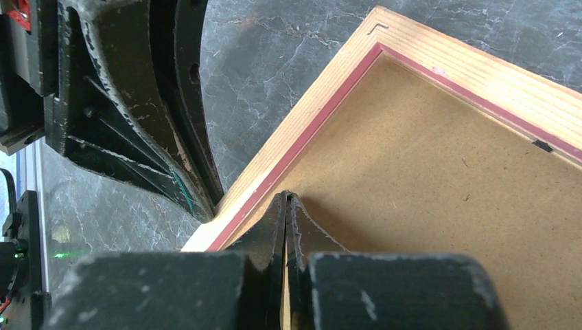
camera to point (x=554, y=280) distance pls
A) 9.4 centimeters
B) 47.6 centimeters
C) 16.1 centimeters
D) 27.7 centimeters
A) 9.4 centimeters
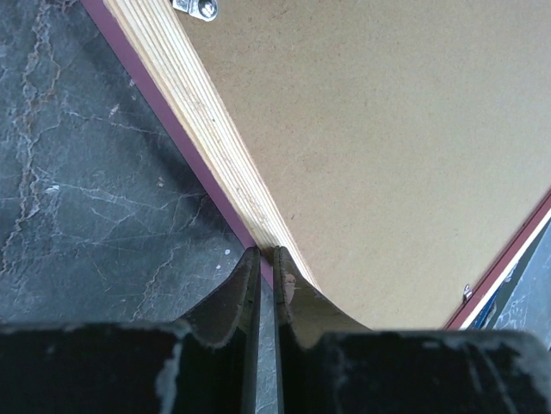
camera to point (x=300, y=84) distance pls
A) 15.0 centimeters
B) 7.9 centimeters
A) 15.0 centimeters
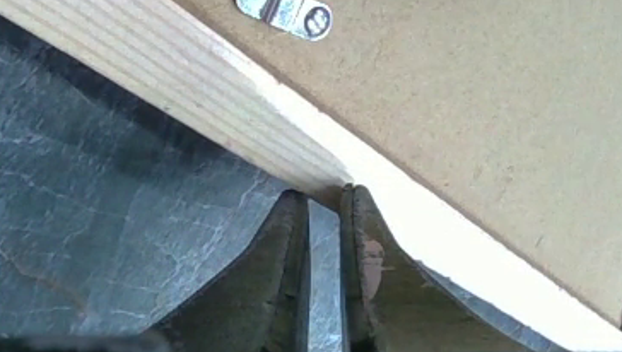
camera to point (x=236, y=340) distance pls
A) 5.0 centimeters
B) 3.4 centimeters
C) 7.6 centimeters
C) 7.6 centimeters
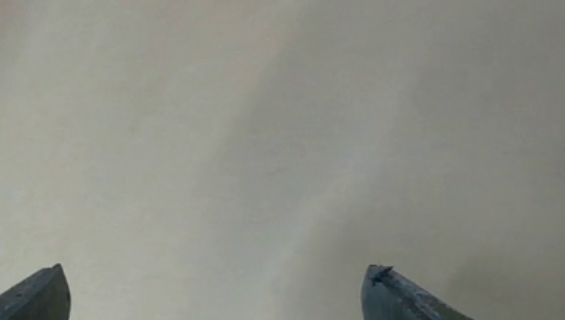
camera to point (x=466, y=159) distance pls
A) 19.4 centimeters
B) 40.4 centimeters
A) 19.4 centimeters
